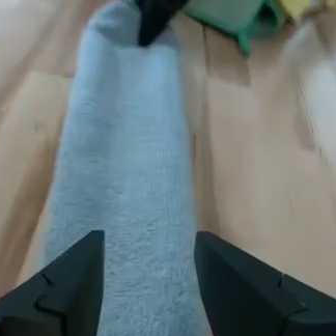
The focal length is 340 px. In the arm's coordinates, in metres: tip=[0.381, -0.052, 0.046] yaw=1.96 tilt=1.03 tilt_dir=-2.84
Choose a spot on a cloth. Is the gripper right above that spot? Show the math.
Cloth: pixel (127, 238)
Going straight down, the gripper lands at: (128, 307)
Gap right in the image ≈ -0.001 m
Gap up in the image ≈ 0.035 m
Image right, in the arm's axes = (cos(yaw), sin(yaw)) = (cos(1.96), sin(1.96)) = (-0.379, 0.925)
Image up, in the arm's axes = (-sin(yaw), cos(yaw)) = (-0.925, -0.379)
Move = gap right × image right + gap up × image up = -0.001 × (-0.379, 0.925) + 0.035 × (-0.925, -0.379) = (-0.032, -0.014) m
Goal = tip + move = (0.381, -0.052) + (-0.032, -0.014) = (0.349, -0.066) m
Length of the move = √((-0.032)² + (-0.014)²) = 0.035 m
Lined up (within 0.02 m)? 0.035 ≥ 0.02, so no
